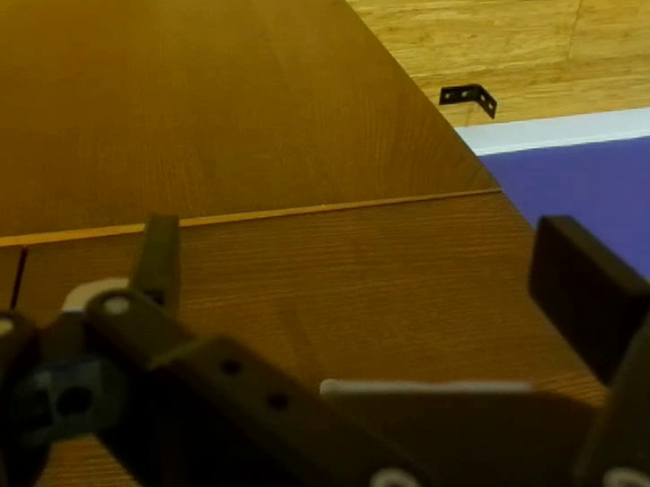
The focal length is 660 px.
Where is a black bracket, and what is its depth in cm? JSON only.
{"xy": [455, 93], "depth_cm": 138.5}
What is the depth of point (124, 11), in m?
0.856
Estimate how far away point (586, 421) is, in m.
0.090
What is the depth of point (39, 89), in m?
0.666
